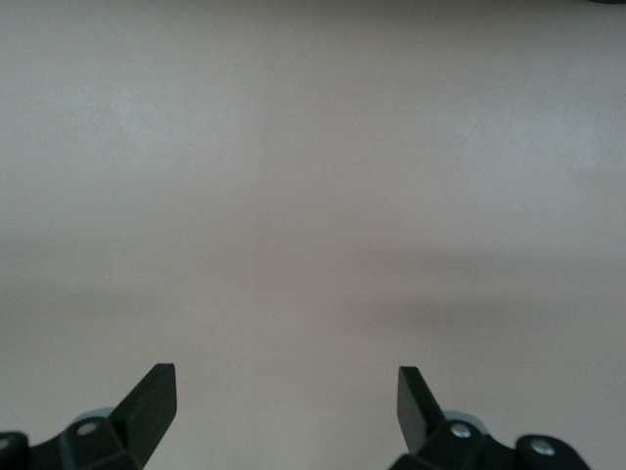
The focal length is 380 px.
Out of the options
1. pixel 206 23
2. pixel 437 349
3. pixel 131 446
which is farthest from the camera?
pixel 437 349

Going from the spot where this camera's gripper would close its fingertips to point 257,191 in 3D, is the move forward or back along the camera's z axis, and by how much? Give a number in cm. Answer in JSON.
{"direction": "forward", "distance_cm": 38.0}

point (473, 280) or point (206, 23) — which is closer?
point (206, 23)

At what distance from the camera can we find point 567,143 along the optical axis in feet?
1.77

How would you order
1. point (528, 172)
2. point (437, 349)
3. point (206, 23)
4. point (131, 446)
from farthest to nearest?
1. point (437, 349)
2. point (528, 172)
3. point (206, 23)
4. point (131, 446)

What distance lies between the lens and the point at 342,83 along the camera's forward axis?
1.709 feet

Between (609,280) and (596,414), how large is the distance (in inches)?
8.88

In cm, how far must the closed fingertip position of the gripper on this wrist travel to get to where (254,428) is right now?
51.5

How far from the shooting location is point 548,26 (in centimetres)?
51.2

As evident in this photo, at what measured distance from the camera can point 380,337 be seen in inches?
22.99

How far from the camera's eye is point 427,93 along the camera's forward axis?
1.722ft

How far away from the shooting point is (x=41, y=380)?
1.923 ft

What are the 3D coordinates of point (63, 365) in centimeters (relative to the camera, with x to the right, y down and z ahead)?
(-39.2, 20.1, 58.3)

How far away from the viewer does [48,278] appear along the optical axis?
55.9 centimetres

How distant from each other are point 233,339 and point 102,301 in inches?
8.07

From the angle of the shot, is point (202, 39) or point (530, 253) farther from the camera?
point (530, 253)

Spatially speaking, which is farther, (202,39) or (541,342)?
(541,342)

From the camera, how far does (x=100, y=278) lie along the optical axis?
0.56 m

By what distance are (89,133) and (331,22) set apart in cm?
36.8

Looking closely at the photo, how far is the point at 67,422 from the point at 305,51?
67.5 cm

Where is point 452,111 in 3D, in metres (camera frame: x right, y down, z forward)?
(0.192, -0.176, 0.530)

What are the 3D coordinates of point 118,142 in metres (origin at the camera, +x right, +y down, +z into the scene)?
(-0.276, -0.132, 0.528)

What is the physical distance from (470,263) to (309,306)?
0.25 meters

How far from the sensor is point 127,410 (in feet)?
0.38

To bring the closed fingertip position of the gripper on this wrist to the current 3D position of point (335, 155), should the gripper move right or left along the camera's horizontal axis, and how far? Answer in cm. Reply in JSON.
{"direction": "right", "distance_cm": 3.8}

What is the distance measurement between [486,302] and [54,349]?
0.67m

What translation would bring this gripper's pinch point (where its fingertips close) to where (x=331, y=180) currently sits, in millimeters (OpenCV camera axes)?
(33, -140, 379)
